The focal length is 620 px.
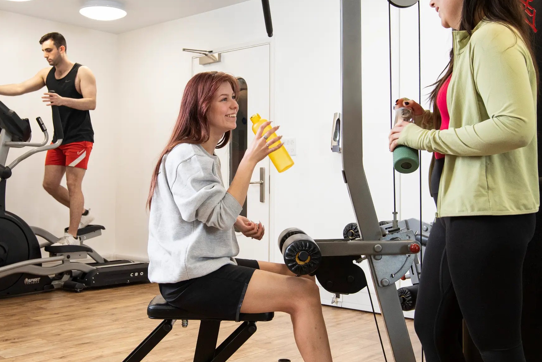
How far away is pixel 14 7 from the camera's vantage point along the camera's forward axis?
16.7 feet

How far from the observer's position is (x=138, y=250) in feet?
19.0

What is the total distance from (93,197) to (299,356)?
3482 millimetres

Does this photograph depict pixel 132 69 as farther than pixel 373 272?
Yes

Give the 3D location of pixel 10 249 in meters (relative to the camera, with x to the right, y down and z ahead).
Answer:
(-1.82, 0.48, 4.18)

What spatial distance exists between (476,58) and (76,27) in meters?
4.98

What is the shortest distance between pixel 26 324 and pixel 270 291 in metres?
2.16

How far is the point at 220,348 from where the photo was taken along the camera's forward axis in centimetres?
198

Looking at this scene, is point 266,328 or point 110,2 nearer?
point 266,328

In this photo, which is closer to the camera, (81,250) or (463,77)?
(463,77)

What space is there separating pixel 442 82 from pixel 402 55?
2.46 meters

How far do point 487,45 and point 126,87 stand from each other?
16.2ft

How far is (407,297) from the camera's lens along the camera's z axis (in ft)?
8.33

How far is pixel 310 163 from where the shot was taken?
4.52 metres

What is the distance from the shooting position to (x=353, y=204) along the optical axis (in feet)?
6.66

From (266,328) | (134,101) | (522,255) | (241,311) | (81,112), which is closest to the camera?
(522,255)

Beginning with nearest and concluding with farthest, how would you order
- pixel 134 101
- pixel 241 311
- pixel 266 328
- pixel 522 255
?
pixel 522 255 < pixel 241 311 < pixel 266 328 < pixel 134 101

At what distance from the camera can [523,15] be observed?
159 cm

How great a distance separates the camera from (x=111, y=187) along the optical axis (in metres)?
6.00

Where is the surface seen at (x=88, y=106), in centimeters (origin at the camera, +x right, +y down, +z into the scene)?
(-136, -56, 449)

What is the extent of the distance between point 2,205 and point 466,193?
12.1ft

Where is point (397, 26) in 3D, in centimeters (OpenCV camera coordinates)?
(82, -101, 414)

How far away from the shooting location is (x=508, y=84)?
143cm
